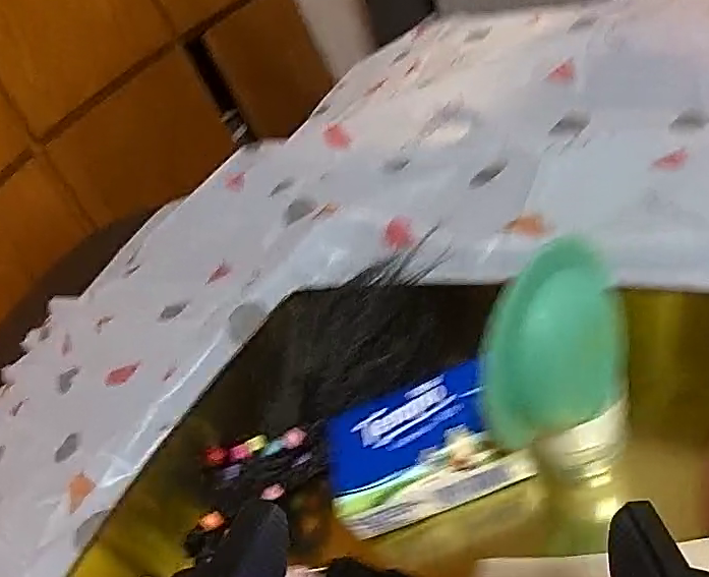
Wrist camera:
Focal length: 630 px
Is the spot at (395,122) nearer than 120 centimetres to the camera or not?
Yes

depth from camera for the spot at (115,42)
105.3 centimetres

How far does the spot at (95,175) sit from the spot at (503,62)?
75.4 centimetres

